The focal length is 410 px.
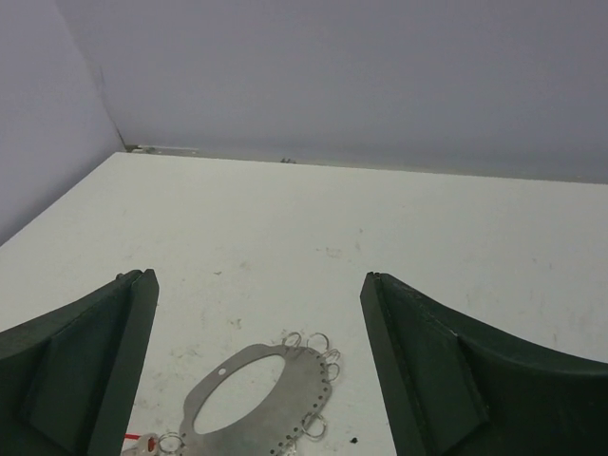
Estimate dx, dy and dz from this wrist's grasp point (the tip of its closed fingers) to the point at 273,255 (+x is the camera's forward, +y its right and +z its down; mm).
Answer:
(426, -27, 20)

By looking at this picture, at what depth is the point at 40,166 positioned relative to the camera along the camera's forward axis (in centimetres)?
76.7

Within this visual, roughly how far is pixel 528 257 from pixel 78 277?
612 mm

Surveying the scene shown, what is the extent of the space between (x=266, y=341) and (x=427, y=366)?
1.262 ft

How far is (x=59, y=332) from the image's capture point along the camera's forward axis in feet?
0.277

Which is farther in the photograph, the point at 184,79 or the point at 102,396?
the point at 184,79

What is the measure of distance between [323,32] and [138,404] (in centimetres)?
56.0

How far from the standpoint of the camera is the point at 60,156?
0.804 meters

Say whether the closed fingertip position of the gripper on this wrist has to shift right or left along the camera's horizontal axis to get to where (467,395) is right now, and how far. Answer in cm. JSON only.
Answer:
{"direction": "right", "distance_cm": 4.7}

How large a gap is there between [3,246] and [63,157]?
0.727 feet

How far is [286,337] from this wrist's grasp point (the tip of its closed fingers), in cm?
33.2

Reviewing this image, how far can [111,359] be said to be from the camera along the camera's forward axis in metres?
0.106

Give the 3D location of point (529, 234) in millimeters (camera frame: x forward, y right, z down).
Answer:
(538, 280, 8)

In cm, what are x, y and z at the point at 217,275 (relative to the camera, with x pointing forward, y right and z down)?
(55.8, -12.0, 6.4)

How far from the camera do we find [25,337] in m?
0.083

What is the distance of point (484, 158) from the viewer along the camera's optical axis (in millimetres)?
675

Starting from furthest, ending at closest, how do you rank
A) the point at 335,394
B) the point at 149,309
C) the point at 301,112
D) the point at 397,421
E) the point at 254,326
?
1. the point at 301,112
2. the point at 254,326
3. the point at 335,394
4. the point at 149,309
5. the point at 397,421

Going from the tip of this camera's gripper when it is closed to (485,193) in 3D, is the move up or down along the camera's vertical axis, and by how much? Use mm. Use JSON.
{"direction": "up", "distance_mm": 67}

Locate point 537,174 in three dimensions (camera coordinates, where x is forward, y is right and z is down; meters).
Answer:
(0.660, 0.355, -0.082)

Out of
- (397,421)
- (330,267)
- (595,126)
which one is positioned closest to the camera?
(397,421)

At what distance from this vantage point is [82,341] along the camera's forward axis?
0.290ft

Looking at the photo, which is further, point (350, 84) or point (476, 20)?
point (350, 84)

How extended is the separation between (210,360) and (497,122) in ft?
1.715

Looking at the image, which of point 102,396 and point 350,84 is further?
point 350,84

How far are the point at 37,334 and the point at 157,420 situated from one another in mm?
375

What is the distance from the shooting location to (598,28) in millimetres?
517

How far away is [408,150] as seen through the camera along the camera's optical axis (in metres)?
0.710
